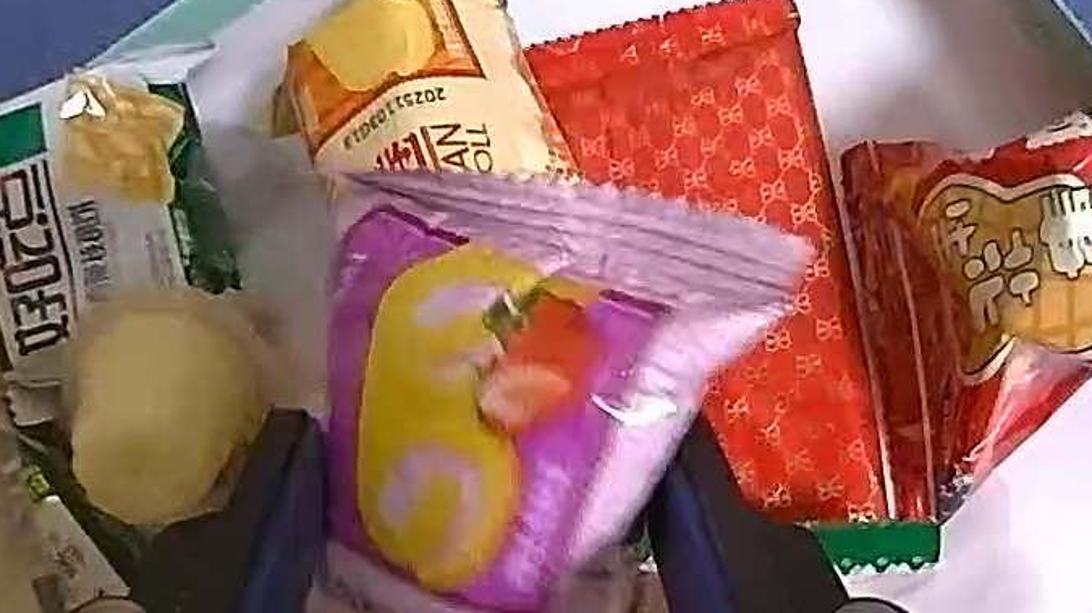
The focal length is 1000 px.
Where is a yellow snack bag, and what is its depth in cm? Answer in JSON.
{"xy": [416, 81], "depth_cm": 17.6}
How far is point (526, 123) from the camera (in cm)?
17.6
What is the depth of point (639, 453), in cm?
10.1
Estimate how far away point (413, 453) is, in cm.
10.7
